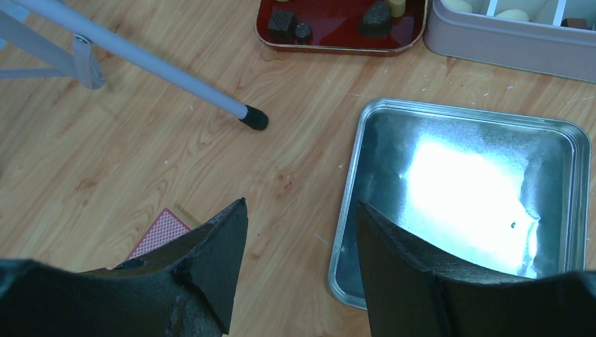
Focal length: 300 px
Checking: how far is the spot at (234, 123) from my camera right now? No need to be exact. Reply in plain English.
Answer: Maybe 32 cm.
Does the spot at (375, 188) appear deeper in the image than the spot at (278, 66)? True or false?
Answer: False.
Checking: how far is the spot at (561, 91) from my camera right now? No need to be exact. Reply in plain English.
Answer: The camera is 26 cm from the spot at (561, 91).
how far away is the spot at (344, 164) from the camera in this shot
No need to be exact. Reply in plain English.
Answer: The camera is 29 cm from the spot at (344, 164).
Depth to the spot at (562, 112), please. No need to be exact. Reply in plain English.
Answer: 26 cm, roughly.
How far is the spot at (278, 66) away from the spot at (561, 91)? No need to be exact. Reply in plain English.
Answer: About 26 cm, straight-line.
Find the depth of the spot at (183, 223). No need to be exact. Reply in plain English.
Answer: Maybe 28 cm.
